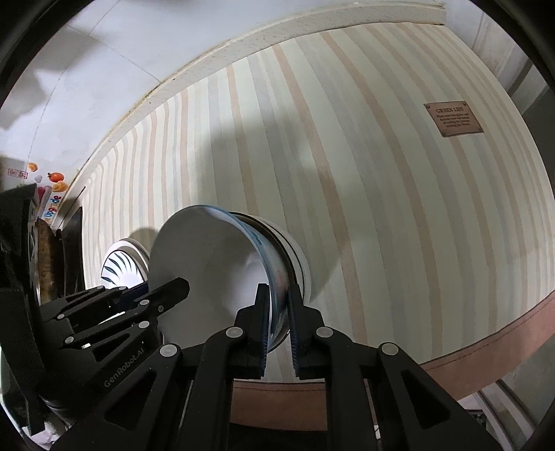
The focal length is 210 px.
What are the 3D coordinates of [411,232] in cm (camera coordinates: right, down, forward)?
(12.5, -0.4, 17.1)

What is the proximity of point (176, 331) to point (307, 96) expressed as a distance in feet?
0.91

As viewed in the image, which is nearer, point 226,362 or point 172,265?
point 226,362

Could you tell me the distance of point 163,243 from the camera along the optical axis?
5.69 inches

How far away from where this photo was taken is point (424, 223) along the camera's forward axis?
166 millimetres

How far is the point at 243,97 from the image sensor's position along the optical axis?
247mm

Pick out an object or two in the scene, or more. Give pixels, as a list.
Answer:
- brown label (453, 119)

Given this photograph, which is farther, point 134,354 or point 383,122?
point 383,122

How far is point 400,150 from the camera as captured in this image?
0.18 meters

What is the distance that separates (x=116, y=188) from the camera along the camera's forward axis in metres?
0.34

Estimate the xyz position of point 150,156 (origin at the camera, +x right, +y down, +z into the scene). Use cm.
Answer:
(-21.6, -13.7, 30.3)

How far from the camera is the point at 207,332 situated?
16.3 cm

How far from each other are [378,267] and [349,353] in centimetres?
13.6

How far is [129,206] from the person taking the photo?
0.31 metres

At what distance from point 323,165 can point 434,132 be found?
5.35 inches

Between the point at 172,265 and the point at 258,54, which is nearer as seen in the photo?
the point at 172,265

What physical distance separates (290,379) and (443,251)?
206 millimetres

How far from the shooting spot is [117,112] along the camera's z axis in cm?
28.1
